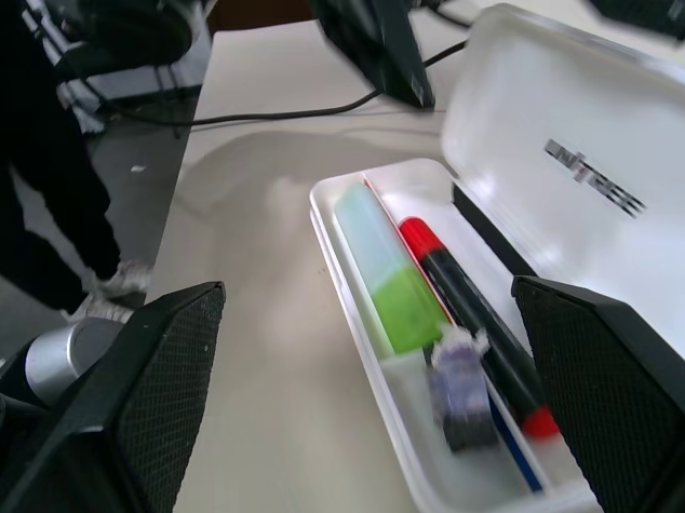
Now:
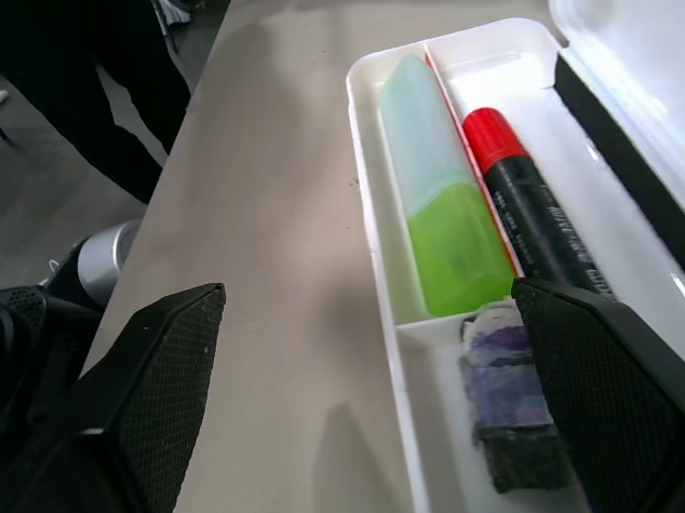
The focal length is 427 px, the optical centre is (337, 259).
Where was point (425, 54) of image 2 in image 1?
[364, 180]
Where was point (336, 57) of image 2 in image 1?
[293, 179]
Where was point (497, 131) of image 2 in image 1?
[423, 232]
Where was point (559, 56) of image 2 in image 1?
[453, 183]
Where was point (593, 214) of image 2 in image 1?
[490, 284]
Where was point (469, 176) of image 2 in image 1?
[411, 262]
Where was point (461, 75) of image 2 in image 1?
[391, 194]
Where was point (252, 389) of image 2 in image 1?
[268, 427]
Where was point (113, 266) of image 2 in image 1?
[67, 364]
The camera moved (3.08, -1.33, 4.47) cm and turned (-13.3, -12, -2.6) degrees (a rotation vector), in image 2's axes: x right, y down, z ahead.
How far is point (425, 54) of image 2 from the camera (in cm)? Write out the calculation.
Same point in image 1: (364, 180)
Lens distortion: small
Without the rotation = (364, 180) rotated by (13.3, 12, 2.6) degrees = (469, 69)
Disparity in x = 469 - 425 = 44 px
Pixels from centre = 469 - 337 = 132 px
Depth = (focal length * move right - pixels from centre * move ahead) / disparity = (427 * 3.08 - 132 * 4.47) / 44 = (1315.16 - 590.04) / 44 = 725.12 / 44 = 16.5 cm
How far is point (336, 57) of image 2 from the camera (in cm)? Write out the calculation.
Same point in image 1: (293, 179)
Lens distortion: small
Without the rotation = (293, 179) rotated by (13.3, 12, 2.6) degrees = (390, 69)
Disparity in x = 390 - 336 = 54 px
Pixels from centre = 390 - 337 = 53 px
Depth = (focal length * move right - pixels from centre * move ahead) / disparity = (427 * 3.08 - 53 * 4.47) / 54 = (1315.16 - 236.91) / 54 = 1078.25 / 54 = 20.0 cm
